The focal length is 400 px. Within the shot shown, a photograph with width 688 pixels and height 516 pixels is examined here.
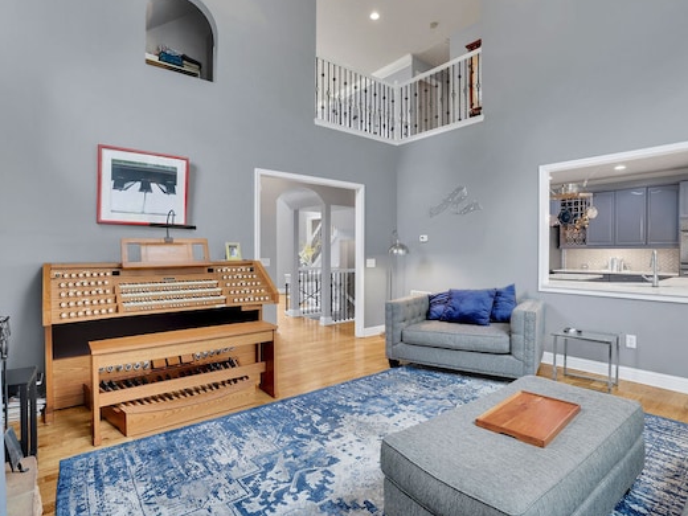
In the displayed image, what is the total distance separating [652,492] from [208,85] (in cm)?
445

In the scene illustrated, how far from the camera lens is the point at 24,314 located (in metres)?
3.08

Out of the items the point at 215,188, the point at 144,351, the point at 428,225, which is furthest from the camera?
the point at 428,225

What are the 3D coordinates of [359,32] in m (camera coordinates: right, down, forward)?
(0.26, -3.68, 6.53)

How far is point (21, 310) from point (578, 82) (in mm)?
5250

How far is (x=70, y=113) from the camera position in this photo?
10.5 feet

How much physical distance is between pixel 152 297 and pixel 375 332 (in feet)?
10.9

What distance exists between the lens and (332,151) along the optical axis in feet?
16.1

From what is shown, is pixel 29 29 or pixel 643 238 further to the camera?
pixel 643 238

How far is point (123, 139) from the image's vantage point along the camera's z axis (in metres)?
3.44

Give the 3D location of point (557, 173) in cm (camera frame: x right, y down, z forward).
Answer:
(293, -115, 537)

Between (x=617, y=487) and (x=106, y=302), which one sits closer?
(x=617, y=487)

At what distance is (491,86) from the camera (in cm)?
457

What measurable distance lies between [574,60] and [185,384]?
15.0 ft

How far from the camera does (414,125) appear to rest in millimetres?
6012

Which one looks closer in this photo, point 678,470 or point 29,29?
point 678,470

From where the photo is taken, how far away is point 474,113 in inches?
208

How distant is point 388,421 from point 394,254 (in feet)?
10.2

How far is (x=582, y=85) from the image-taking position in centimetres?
383

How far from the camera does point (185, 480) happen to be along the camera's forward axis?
208 centimetres

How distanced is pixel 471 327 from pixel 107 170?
138 inches

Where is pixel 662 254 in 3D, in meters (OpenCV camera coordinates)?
(5.12, -0.05, 6.22)

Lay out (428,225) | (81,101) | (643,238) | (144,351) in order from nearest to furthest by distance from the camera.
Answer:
1. (144,351)
2. (81,101)
3. (428,225)
4. (643,238)
